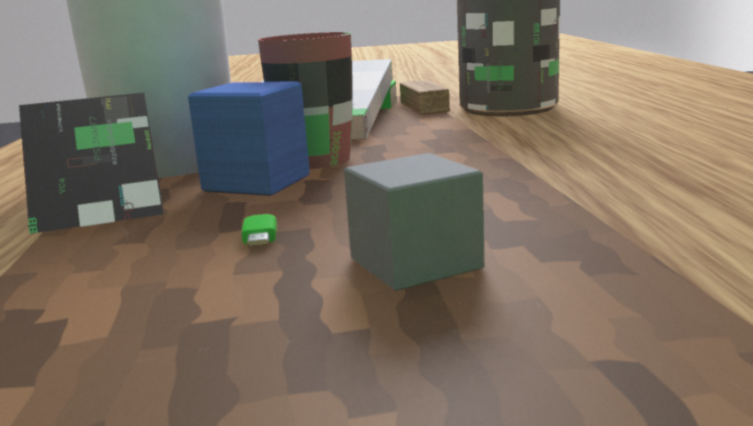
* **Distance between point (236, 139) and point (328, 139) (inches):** 2.5
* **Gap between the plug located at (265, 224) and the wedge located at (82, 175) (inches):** 2.1
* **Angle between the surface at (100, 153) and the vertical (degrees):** 41
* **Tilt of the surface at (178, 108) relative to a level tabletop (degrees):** 88
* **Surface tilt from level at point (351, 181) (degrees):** 90
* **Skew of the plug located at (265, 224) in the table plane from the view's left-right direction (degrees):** 83
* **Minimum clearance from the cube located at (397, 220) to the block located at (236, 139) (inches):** 3.9
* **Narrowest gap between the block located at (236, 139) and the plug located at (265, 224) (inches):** 1.8
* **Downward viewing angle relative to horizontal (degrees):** 18
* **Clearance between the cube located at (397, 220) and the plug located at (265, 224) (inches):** 1.4
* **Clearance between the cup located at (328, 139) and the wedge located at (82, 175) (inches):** 2.6
